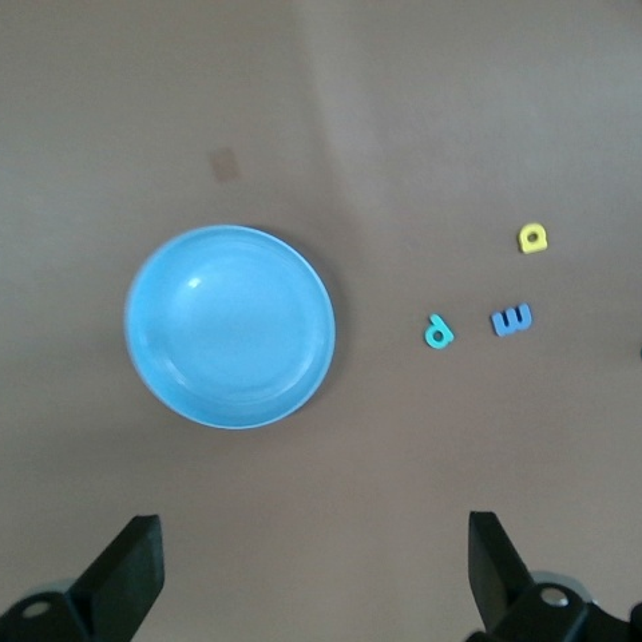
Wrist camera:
Operator: If you want to line up with the blue plate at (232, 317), is it a left or a right move?
Robot: That's left.
Operator: Determine if the end effector, advanced 21 in along its pointing direction, would still be short of the blue plate.
Robot: No
Operator: How big a vertical shift, in the tool frame, aims the gripper at the blue plate?
Robot: Go 1.6 in up.
